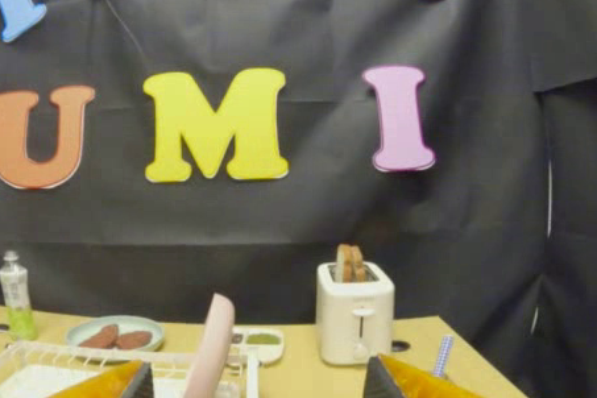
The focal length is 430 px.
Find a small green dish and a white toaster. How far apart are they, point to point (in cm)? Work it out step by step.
Small green dish: pixel (115, 332), depth ~ 79.5 cm
White toaster: pixel (356, 314), depth ~ 67.1 cm
Offset across the image ~ 46.6 cm
Depth offset = 79.5 - 67.1 = 12.4 cm
Total distance = sqrt(offset across the image**2 + depth offset**2) = sqrt(46.6**2 + 12.4**2) = 48.2 cm
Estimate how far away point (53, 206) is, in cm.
102.3
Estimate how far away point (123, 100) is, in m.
1.023
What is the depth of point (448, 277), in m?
1.031
